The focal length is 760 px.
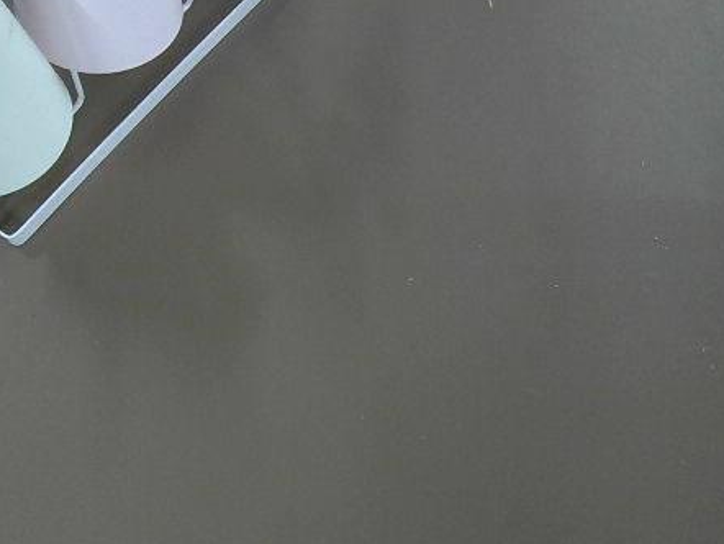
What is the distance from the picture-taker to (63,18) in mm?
313

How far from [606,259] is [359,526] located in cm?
20.4

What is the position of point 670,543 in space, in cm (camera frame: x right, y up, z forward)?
(16.2, -14.3, 40.7)

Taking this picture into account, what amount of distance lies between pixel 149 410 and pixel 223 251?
0.09 meters

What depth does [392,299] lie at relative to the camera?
0.42 metres

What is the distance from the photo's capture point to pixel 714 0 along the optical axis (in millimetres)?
499

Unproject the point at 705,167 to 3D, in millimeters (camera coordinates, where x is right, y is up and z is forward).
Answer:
(205, 62, 467)

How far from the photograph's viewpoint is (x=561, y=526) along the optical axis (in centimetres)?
40.1

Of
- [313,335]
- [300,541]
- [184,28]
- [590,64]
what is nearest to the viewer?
[300,541]

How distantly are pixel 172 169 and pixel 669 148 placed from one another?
0.963 ft

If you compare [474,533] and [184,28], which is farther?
[184,28]

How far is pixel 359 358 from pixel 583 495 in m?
0.14

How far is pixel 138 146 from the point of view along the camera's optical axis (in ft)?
1.38

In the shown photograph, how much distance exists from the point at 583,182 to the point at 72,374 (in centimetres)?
30.5

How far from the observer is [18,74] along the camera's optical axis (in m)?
0.29

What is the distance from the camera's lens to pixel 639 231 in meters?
0.45

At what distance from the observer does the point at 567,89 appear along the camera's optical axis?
1.534 feet

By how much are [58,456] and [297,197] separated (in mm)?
185

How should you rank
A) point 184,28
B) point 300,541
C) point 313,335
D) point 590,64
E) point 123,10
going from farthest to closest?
point 590,64, point 184,28, point 313,335, point 300,541, point 123,10

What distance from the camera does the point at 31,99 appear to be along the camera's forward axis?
30.1cm

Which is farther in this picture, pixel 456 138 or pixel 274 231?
pixel 456 138

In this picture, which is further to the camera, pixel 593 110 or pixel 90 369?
pixel 593 110

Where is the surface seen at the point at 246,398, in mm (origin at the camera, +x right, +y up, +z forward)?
(-60, -66, 394)
